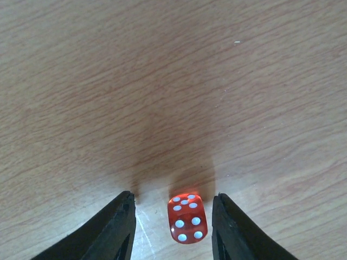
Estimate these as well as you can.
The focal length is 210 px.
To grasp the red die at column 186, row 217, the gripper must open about 16 mm.
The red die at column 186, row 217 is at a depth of 88 mm.
